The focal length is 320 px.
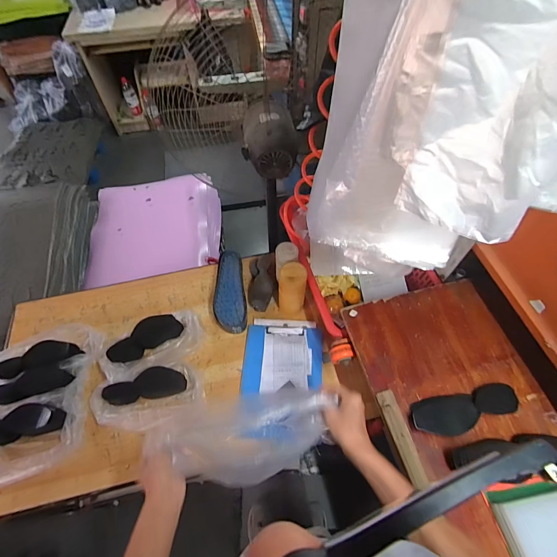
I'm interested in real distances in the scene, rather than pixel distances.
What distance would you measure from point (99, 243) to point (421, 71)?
5.754ft

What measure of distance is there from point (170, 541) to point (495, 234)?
1.882 ft

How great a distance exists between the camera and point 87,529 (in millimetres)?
1245

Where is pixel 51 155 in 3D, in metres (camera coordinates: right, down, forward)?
(-1.632, -0.880, 2.305)

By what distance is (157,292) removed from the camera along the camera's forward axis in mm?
1093

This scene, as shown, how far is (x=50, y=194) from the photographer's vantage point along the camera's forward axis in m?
1.724

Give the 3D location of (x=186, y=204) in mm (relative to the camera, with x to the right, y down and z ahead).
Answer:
(-526, -424, 1846)

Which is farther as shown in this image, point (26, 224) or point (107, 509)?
point (26, 224)

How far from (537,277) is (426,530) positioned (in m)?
0.496

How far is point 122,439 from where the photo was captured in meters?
0.858

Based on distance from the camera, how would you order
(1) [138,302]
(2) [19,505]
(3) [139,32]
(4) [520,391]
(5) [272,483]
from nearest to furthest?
1. (4) [520,391]
2. (2) [19,505]
3. (1) [138,302]
4. (5) [272,483]
5. (3) [139,32]

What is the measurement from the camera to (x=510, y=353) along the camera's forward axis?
2.411ft

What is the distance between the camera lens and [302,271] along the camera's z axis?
87.8 centimetres

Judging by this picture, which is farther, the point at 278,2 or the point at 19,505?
the point at 278,2

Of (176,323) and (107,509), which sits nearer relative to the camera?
(176,323)

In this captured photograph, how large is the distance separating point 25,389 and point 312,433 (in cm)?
80.9

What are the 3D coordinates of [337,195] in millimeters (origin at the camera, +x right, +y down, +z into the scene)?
(80, -113, 443)

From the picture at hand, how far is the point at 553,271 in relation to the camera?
23.72 inches

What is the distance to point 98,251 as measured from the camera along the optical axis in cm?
166.5

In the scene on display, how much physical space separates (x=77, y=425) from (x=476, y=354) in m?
1.016

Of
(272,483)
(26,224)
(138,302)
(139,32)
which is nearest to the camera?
(138,302)

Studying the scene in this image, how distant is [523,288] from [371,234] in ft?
1.361

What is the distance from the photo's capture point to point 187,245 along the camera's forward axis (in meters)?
1.692
